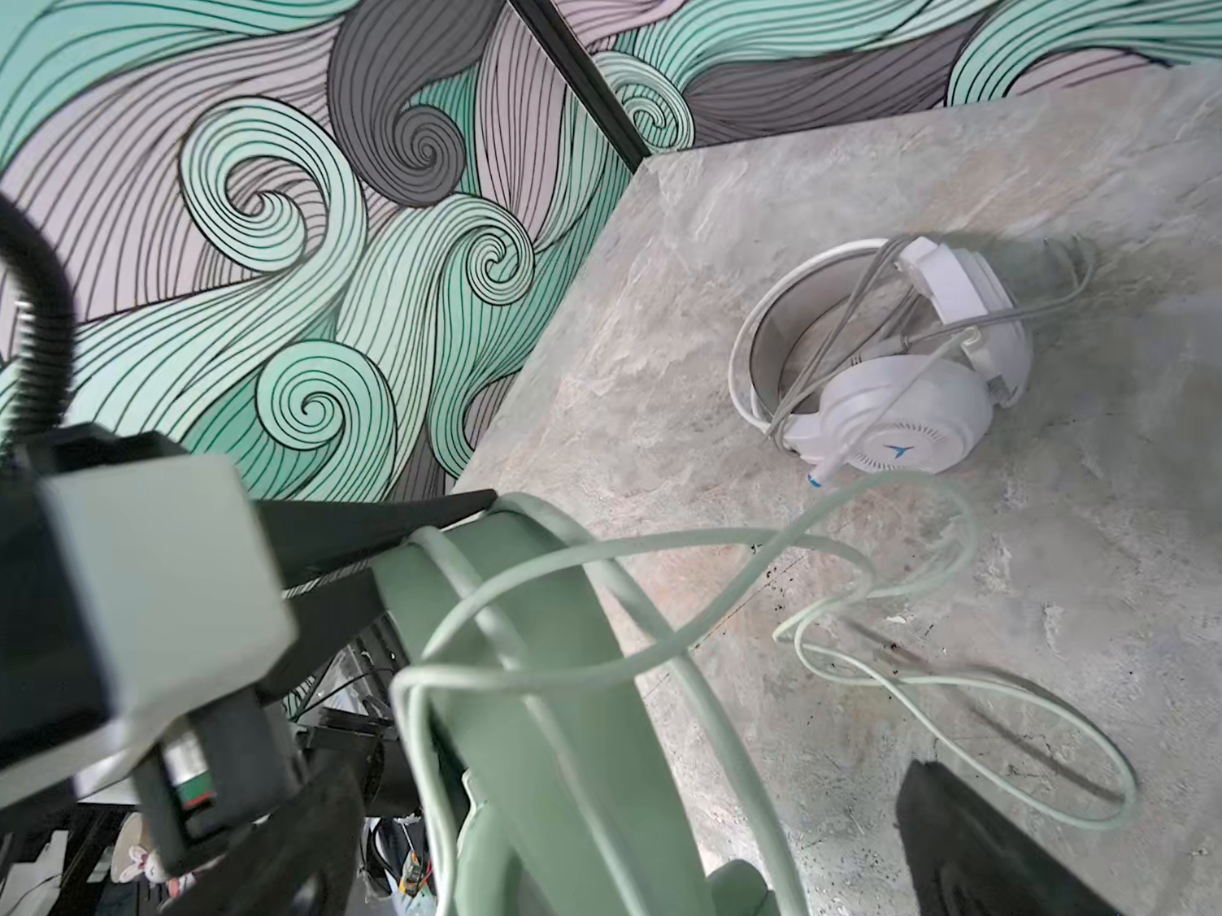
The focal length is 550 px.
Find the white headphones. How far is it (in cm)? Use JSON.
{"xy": [901, 414], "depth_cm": 32.0}
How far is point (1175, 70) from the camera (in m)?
0.407
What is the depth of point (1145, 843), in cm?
25.4
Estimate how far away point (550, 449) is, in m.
0.666
